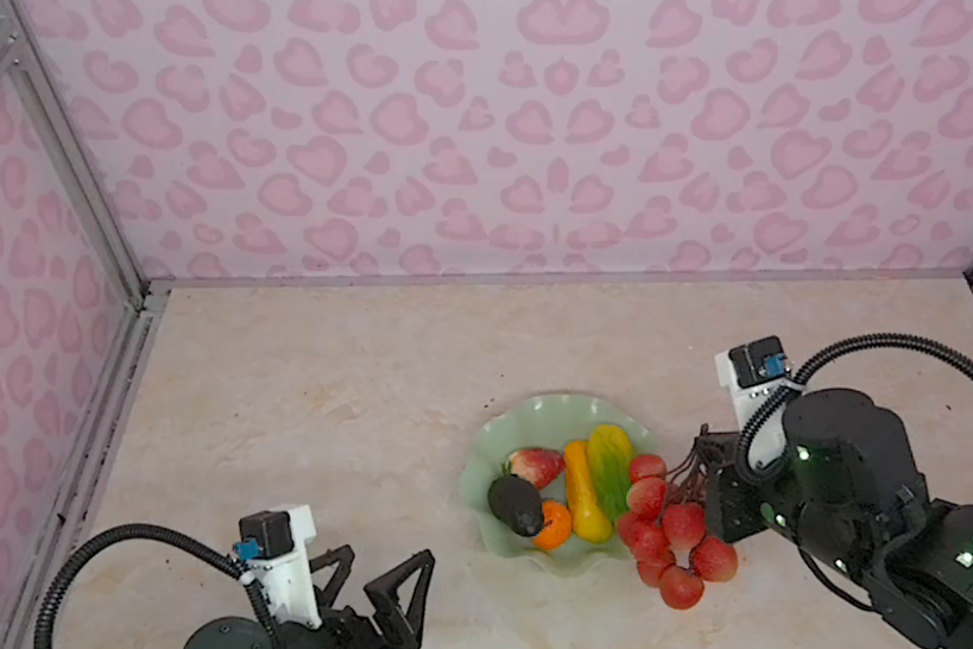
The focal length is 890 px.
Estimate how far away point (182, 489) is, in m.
1.028
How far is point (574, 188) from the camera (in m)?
1.158
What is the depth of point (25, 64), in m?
0.975
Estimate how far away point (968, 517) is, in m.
0.536
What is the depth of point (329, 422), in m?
1.090
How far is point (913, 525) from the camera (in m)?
0.539
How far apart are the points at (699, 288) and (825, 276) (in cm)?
18.8
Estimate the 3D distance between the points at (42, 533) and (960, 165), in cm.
121.4
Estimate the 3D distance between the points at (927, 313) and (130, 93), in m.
1.059
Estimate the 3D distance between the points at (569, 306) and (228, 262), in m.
0.481
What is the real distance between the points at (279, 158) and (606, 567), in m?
0.640
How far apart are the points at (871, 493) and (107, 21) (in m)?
0.913
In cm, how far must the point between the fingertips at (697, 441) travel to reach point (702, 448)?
1.4
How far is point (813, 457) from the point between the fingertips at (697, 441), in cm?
21.0
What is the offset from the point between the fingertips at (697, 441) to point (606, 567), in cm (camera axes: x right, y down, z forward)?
-6.2, 14.1, 14.4
